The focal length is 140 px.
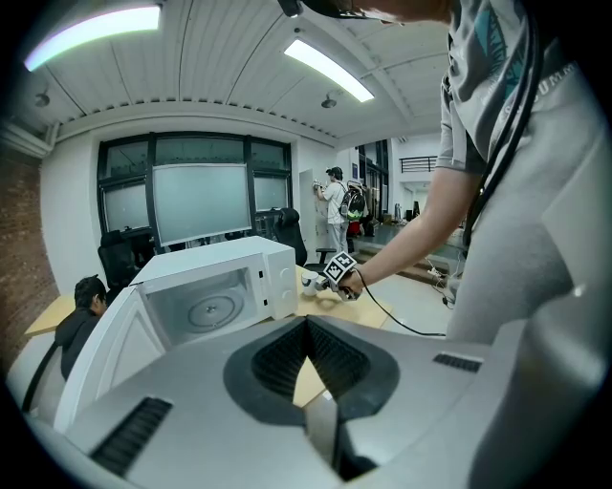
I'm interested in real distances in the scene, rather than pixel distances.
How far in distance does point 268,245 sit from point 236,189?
8.476 ft

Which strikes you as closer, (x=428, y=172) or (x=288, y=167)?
(x=288, y=167)

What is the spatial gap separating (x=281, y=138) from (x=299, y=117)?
1.876 ft

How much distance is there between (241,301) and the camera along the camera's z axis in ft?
1.691

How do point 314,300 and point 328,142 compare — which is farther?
point 328,142

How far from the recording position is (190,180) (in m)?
1.935

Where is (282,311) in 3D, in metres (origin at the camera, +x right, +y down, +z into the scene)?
(-0.088, 0.235, 0.477)

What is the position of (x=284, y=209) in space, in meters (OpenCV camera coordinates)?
(-0.228, -0.354, 1.391)

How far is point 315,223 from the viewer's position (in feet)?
9.374

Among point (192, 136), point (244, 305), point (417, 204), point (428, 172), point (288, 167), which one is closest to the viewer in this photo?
point (244, 305)

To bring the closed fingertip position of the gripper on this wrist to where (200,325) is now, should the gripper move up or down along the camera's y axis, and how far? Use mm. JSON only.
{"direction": "down", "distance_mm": 210}

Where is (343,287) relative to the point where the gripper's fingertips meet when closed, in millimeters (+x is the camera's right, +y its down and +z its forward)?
(112, 88, 350)

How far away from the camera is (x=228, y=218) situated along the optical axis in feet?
8.279

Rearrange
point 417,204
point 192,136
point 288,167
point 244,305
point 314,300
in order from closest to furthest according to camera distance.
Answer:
point 244,305, point 314,300, point 192,136, point 288,167, point 417,204

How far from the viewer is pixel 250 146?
2456 millimetres

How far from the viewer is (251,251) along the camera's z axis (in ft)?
1.439

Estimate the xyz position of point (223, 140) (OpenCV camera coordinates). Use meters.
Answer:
(-1.605, -2.000, 2.163)

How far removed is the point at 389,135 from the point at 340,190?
1.862 metres

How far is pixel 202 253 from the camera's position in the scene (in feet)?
1.413

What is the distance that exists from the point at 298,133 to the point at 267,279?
332.0 centimetres

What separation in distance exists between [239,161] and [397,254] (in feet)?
10.320

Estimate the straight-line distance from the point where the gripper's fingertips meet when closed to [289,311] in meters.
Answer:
0.438

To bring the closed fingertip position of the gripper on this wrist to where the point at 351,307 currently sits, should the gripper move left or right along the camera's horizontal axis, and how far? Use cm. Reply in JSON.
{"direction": "right", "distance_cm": 17.2}

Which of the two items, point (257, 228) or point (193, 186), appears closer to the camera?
point (193, 186)

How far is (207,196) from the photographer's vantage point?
2192 mm

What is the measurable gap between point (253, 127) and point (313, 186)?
62.85 inches

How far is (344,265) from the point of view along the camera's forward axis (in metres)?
0.437
